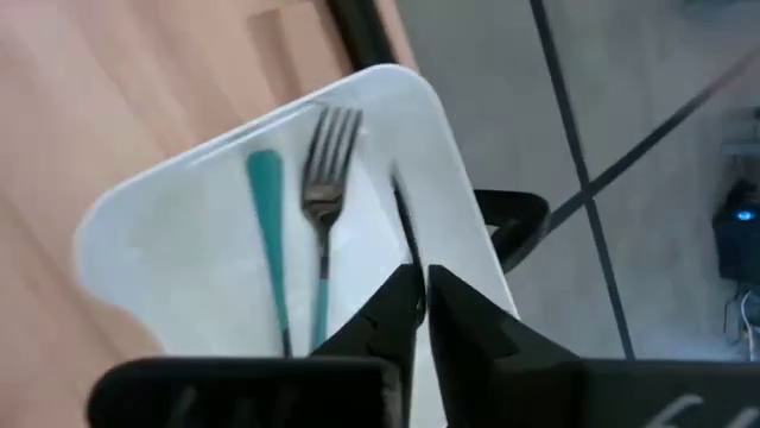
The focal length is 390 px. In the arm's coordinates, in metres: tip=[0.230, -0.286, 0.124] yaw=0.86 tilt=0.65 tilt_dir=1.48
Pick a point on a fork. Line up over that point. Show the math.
Fork: at (336, 131)
Going straight down, the gripper lands at: (288, 248)
Error right in the image ≈ 0.023 m
Error up in the image ≈ 0.065 m
Image right, in the arm's axes = (cos(yaw), sin(yaw)) = (cos(0.86), sin(0.86)) = (0.652, 0.758)
Image up, in the arm's axes = (-sin(yaw), cos(yaw)) = (-0.758, 0.652)
Move = error right × image right + error up × image up = 0.023 × (0.652, 0.758) + 0.065 × (-0.758, 0.652) = (-0.034, 0.060) m
Target = tip + move = (0.230, -0.286) + (-0.034, 0.060) = (0.196, -0.226) m
Length of the move = √((-0.034)² + 0.060²) = 0.069 m
Lined up before the move (within 0.02 m)? 0.069 ≥ 0.02, so no
